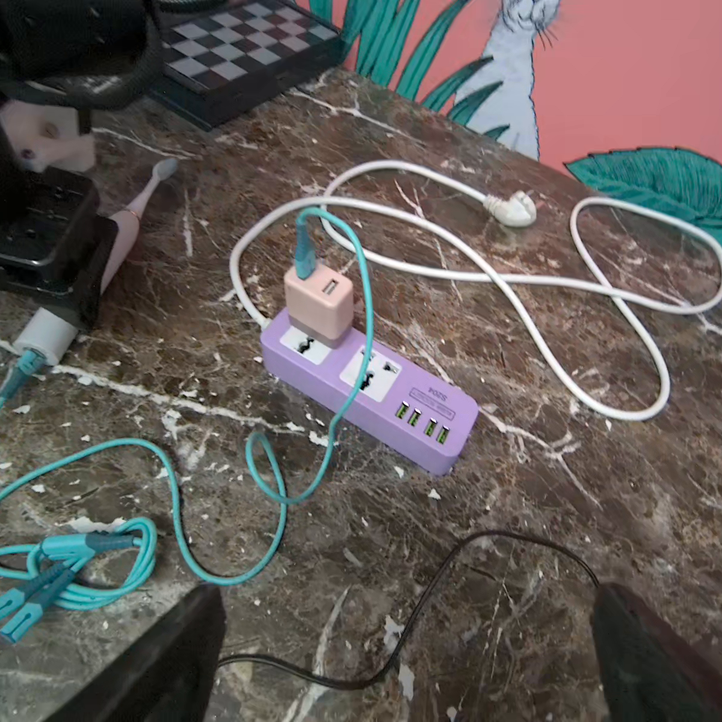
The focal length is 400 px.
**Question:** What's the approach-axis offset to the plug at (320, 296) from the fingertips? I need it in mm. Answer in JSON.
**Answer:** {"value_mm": 181}

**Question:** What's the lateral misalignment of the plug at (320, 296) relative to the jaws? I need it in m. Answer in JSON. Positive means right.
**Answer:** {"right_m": -0.055}

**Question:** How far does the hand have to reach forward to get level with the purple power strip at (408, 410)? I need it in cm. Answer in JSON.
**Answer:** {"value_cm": 17.3}

